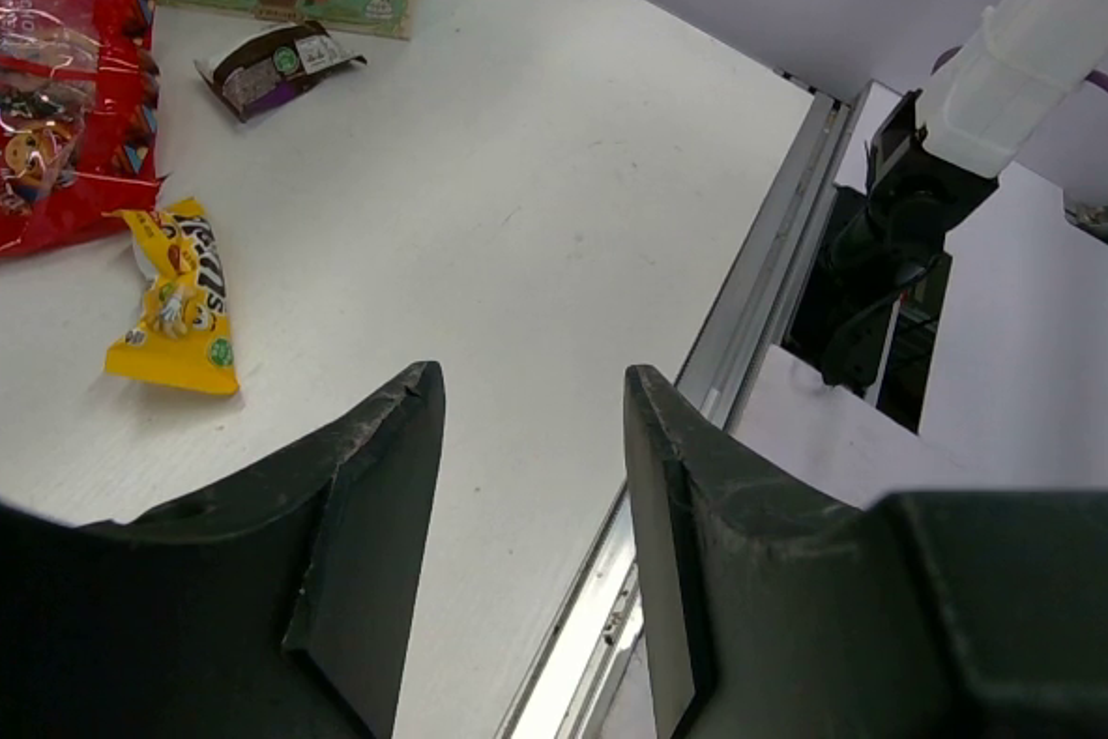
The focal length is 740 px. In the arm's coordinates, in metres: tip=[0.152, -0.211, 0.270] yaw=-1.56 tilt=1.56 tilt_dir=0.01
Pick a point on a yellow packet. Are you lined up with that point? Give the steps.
Yellow packet: pixel (178, 347)
Where the gripper would land if lowered vertically: (396, 659)
Offset right in the picture ≈ -0.134 m
Offset up in the picture ≈ 0.133 m
Picture right, in the arm's axes = (cos(yaw), sin(yaw)) = (cos(-1.56), sin(-1.56)) = (0.011, -1.000)
Picture up, in the arm's axes = (-sin(yaw), cos(yaw)) = (1.000, 0.011)
Move = offset right · picture right + offset up · picture up = -0.134 · (0.011, -1.000) + 0.133 · (1.000, 0.011) = (0.132, 0.135) m
Target = tip + move = (0.152, -0.211) + (0.132, 0.135) = (0.284, -0.076) m
Distance to move = √(0.132² + 0.135²) = 0.189 m
Lined up (within 0.02 m)? 0.189 ≥ 0.02, so no
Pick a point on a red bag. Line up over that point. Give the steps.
Red bag: pixel (66, 75)
Where the gripper would land if lowered vertically: (396, 659)
Offset right in the picture ≈ -0.240 m
Offset up in the picture ≈ 0.286 m
Picture right, in the arm's axes = (cos(yaw), sin(yaw)) = (cos(-1.56), sin(-1.56)) = (0.011, -1.000)
Picture up, in the arm's axes = (-sin(yaw), cos(yaw)) = (1.000, 0.011)
Move = offset right · picture right + offset up · picture up = -0.240 · (0.011, -1.000) + 0.286 · (1.000, 0.011) = (0.283, 0.243) m
Target = tip + move = (0.152, -0.211) + (0.283, 0.243) = (0.435, 0.032) m
Distance to move = √(0.283² + 0.243²) = 0.373 m
Lined up before the move (within 0.02 m)? 0.373 ≥ 0.02, so no
